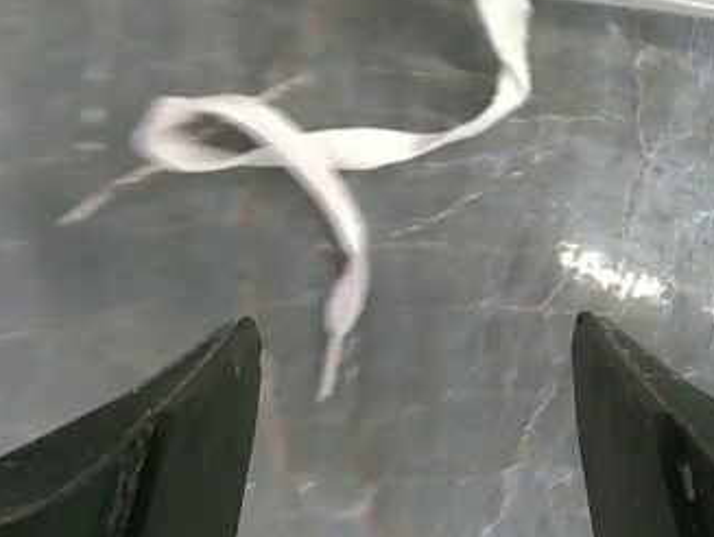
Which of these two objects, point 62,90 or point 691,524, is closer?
point 691,524

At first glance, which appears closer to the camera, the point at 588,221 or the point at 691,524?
the point at 691,524

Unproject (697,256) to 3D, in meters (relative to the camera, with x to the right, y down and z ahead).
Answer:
(0.081, -0.003, 0.197)

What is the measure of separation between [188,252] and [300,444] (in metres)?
0.06

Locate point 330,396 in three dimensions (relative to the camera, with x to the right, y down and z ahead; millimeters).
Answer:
(-6, 31, 214)

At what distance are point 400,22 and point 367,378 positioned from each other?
85 mm

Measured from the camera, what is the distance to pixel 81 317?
0.700 feet

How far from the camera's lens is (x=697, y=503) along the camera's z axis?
0.08 m

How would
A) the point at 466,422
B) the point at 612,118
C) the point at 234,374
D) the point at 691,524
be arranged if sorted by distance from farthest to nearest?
the point at 466,422 → the point at 612,118 → the point at 234,374 → the point at 691,524

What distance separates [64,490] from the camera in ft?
0.26

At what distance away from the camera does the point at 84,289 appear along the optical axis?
0.21m

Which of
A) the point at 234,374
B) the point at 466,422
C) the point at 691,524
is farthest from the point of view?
the point at 466,422

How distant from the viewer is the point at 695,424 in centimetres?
9.6

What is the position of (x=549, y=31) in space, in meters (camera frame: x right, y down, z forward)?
(0.043, -0.053, 0.186)

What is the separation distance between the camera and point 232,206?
0.665 feet

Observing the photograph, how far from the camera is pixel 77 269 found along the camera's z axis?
0.689 feet

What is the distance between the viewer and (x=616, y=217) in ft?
0.64

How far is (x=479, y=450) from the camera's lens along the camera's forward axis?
0.706ft

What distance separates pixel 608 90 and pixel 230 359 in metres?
0.11

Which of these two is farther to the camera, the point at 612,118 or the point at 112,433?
the point at 612,118

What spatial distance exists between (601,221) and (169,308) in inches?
4.14

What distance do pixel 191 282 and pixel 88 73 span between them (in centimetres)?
5.3

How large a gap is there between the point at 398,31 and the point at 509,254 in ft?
0.19
